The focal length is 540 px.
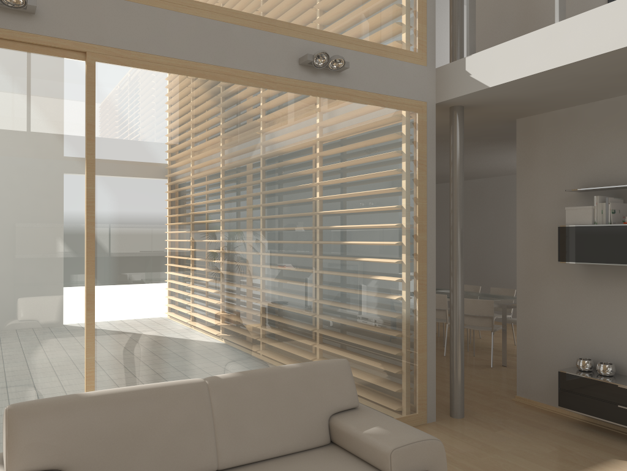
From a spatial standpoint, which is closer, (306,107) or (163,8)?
(163,8)

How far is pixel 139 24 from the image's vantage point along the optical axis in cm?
335

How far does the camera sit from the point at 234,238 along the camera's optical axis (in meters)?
3.67

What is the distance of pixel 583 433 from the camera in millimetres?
4323

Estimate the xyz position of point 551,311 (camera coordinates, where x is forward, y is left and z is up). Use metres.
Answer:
(4.90, -2.15, -0.68)

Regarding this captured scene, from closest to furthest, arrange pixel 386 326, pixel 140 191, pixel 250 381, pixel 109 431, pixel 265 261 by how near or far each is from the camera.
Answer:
pixel 109 431 < pixel 250 381 < pixel 140 191 < pixel 265 261 < pixel 386 326

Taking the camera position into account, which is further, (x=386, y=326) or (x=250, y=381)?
(x=386, y=326)

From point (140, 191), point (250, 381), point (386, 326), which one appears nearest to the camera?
point (250, 381)

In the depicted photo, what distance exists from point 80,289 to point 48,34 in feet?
4.81

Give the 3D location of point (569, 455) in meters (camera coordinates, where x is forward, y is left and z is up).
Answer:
(3.88, -1.83, -1.57)

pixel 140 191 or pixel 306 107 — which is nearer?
pixel 140 191

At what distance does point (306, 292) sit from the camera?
3964mm

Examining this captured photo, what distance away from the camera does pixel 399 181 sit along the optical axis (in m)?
4.42

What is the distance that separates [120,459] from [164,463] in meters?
0.20

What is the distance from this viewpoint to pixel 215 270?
142 inches

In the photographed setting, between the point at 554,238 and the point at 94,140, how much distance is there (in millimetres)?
3890

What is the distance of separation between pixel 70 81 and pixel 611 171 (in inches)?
161

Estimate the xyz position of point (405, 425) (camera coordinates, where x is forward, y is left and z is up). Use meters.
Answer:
(2.86, -0.48, -1.00)

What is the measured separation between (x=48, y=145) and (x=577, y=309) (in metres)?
4.28

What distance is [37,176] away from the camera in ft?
10.1

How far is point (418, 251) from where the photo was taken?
452 centimetres

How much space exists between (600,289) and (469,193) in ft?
20.9

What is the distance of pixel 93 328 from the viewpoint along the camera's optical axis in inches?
126
